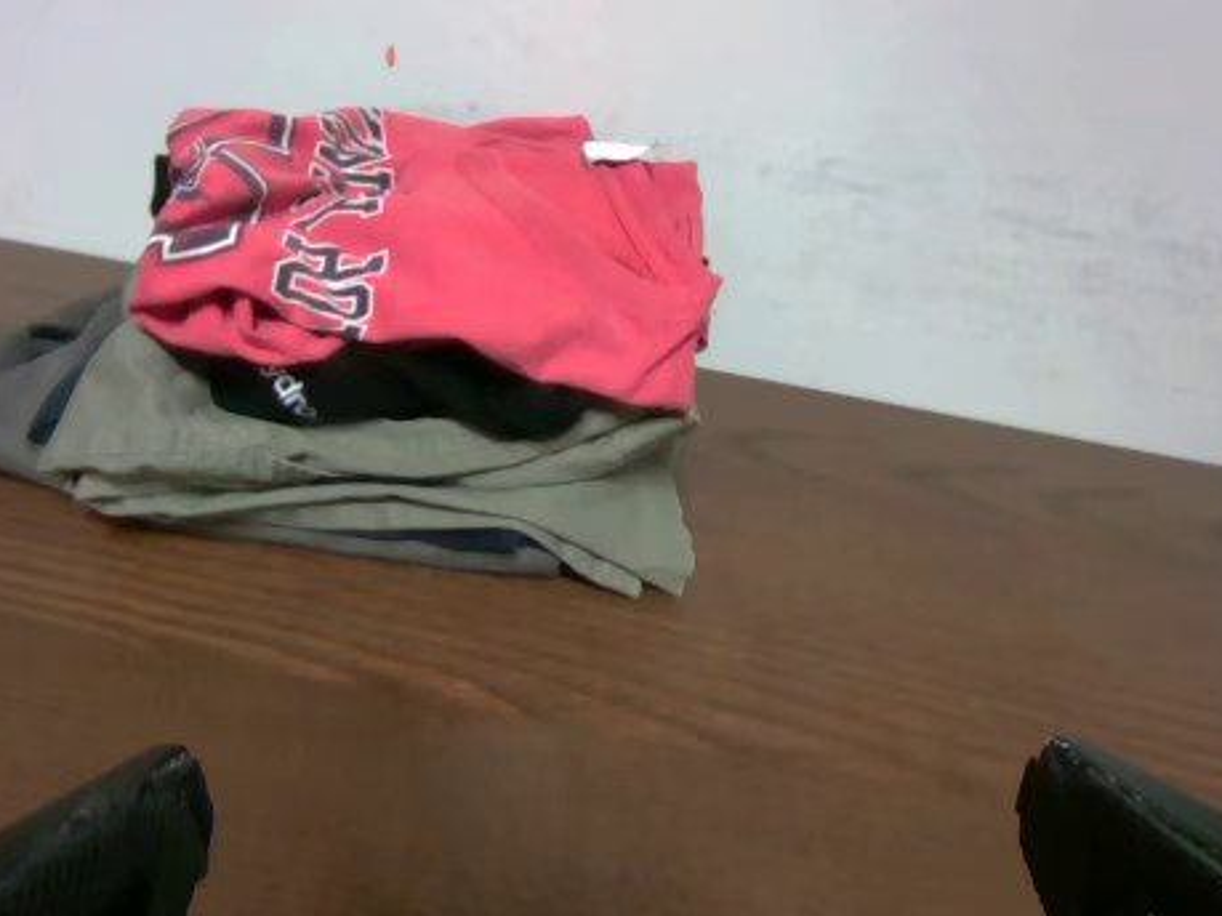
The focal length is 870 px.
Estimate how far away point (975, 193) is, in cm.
56.0
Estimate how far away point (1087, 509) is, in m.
0.543
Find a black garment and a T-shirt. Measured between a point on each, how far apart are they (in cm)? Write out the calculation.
Black garment: at (384, 382), depth ≈ 36.3 cm
T-shirt: at (366, 225), depth ≈ 36.4 cm
Offset in the image plane ≈ 6.7 cm
Depth offset = 36.4 − 36.3 = 0.1 cm
Total distance = √(offset in the image plane² + depth offset²) = √(6.7² + 0.1²) = 6.7 cm
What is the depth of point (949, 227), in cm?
57.2
